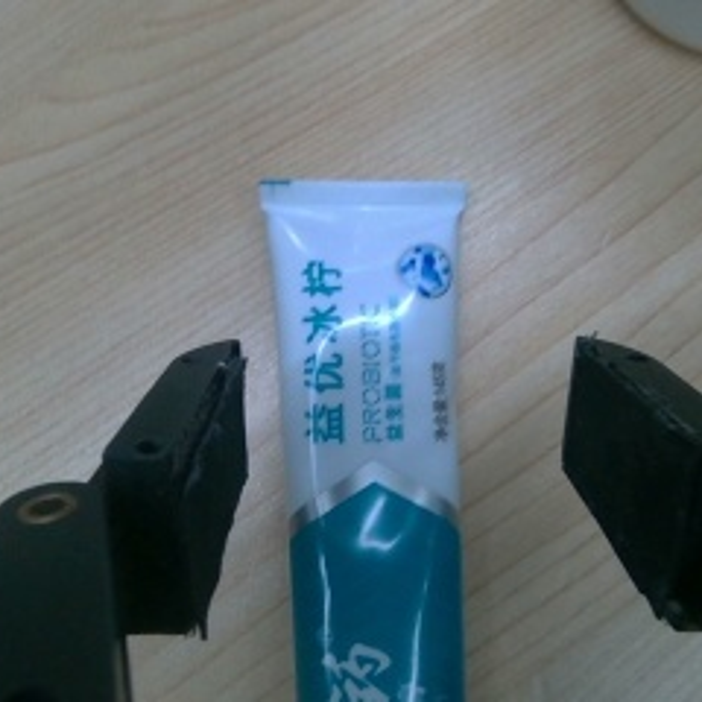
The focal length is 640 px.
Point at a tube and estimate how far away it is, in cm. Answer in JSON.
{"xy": [361, 235], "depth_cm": 13.7}
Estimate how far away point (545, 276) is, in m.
0.15
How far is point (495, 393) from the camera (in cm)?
14.4
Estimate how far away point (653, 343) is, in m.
0.14
